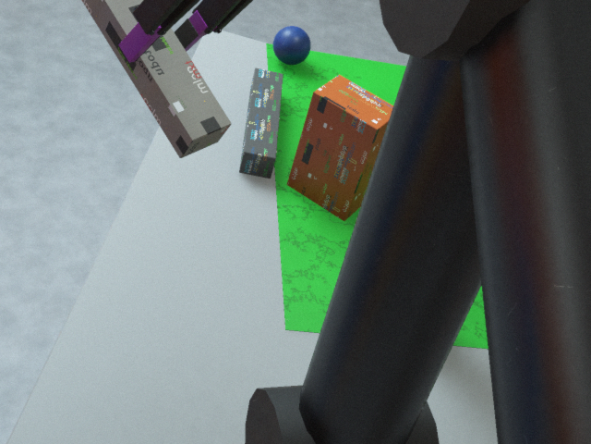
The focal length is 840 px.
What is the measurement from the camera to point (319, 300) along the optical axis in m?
0.97

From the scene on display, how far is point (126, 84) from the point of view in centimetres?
271.0

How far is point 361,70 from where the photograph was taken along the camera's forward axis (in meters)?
1.35

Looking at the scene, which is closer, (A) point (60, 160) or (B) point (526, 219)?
(B) point (526, 219)

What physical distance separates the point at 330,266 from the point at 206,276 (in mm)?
154

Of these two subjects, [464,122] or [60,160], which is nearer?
[464,122]

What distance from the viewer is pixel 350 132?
1.00m

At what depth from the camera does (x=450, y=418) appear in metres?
0.89

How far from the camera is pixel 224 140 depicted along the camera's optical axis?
1141 mm

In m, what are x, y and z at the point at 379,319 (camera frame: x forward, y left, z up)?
(0.484, -0.049, -0.056)

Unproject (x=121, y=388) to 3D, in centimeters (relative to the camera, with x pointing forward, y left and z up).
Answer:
(82.4, 17.2, -16.3)

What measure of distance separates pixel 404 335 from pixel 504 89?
192mm

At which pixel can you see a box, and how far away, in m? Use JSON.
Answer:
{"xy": [339, 146], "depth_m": 1.018}

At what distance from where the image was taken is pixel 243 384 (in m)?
0.86

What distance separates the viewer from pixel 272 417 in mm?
586

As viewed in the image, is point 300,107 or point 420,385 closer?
point 420,385

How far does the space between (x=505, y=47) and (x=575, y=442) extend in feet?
0.51

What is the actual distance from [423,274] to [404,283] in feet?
0.04
